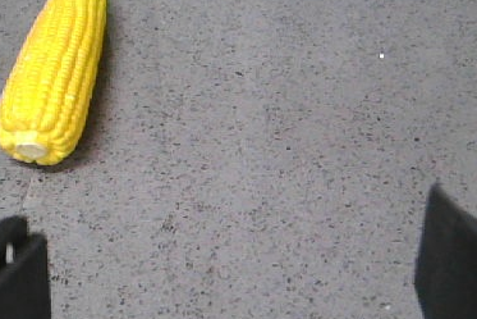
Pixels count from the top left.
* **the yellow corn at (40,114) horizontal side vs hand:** left
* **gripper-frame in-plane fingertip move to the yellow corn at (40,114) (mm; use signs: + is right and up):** (-104, -70)
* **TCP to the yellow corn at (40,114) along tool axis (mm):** 228
